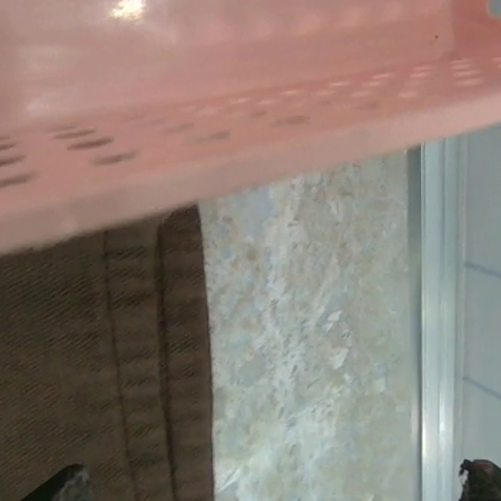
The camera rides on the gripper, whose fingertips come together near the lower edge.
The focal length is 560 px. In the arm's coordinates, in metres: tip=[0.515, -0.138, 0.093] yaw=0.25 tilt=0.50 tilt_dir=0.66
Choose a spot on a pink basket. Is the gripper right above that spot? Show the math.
Pink basket: pixel (234, 72)
Spot straight below the gripper: (151, 347)
Error right in the picture ≈ 0.029 m
Error up in the picture ≈ 0.076 m
Picture right, in the arm's axes = (cos(yaw), sin(yaw)) = (cos(0.25), sin(0.25)) = (0.969, 0.247)
Picture up, in the arm's axes = (-sin(yaw), cos(yaw)) = (-0.247, 0.969)
Move = error right × picture right + error up × picture up = 0.029 × (0.969, 0.247) + 0.076 × (-0.247, 0.969) = (0.009, 0.081) m
Target = tip + move = (0.515, -0.138) + (0.009, 0.081) = (0.524, -0.057) m
Length of the move = √(0.009² + 0.081²) = 0.081 m
Lined up (within 0.02 m)? 0.081 ≥ 0.02, so no
